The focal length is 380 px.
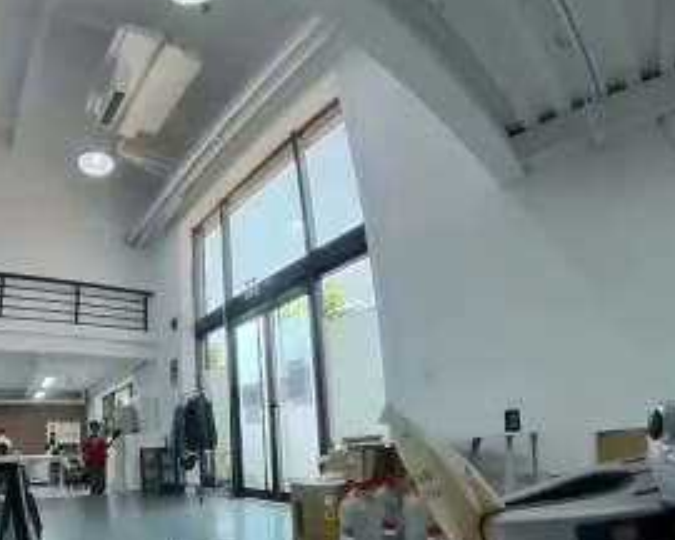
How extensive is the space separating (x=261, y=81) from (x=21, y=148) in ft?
13.812

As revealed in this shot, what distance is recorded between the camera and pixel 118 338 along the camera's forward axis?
217.06 inches

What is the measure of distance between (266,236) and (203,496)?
11.681 ft

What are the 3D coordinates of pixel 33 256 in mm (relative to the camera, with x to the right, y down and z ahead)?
(-4850, -581, 5137)

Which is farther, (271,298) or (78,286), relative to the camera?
(78,286)

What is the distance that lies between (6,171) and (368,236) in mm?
6169

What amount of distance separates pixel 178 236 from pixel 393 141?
3.972m

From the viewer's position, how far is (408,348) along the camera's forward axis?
2.884 meters

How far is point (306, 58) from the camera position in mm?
4215

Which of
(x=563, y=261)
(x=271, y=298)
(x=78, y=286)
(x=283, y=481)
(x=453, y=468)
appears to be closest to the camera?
(x=453, y=468)

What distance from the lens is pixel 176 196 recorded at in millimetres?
5741

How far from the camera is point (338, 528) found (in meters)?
1.980

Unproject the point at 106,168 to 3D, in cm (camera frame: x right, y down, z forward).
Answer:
(-319.7, -168.0, 505.0)

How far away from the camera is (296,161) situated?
15.378 ft

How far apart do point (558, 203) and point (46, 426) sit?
25.818 ft

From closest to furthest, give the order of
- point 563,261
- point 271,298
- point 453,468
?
1. point 453,468
2. point 563,261
3. point 271,298

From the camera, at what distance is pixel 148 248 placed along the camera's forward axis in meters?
6.748

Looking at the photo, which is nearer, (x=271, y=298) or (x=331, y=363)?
(x=331, y=363)

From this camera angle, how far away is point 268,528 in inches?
105.31

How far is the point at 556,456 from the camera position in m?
2.037

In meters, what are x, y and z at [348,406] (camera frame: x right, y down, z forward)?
(0.145, 1.278, 3.521)

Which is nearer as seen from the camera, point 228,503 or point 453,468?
point 453,468

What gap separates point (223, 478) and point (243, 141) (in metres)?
4.604
